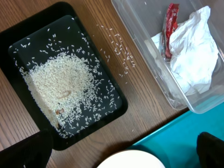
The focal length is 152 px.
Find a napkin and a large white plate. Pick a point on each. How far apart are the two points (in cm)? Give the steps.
Napkin: at (195, 51), depth ≈ 32.6 cm
Large white plate: at (127, 161), depth ≈ 34.6 cm
Difference in the image plane ≈ 28.8 cm
Depth difference = 34.6 − 32.6 = 2.0 cm
Distance = √(difference in the image plane² + depth difference²) = √(28.8² + 2.0²) = 28.9 cm
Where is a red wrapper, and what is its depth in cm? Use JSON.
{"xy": [170, 23], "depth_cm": 34.1}
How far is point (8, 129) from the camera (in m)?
0.333
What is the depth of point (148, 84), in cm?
36.6
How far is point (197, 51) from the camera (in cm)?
32.7
